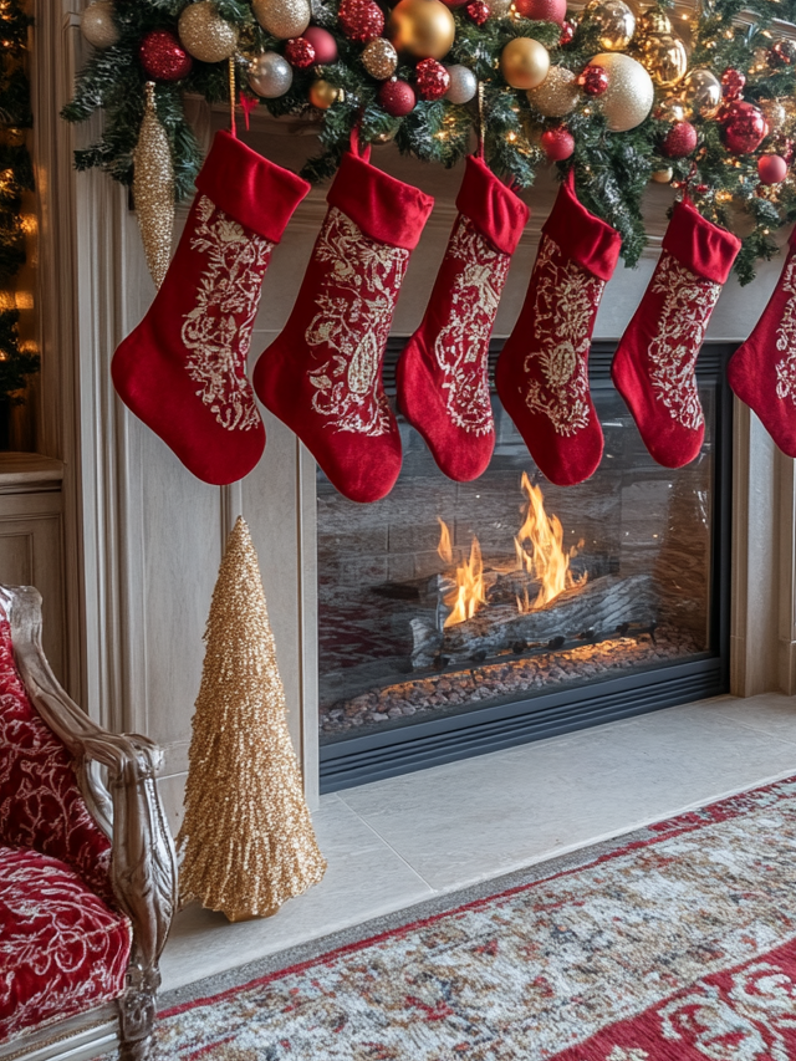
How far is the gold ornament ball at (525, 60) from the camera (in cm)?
233.6
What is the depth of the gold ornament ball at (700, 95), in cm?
264.3
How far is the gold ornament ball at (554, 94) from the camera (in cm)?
241.2
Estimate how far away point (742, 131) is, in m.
2.736
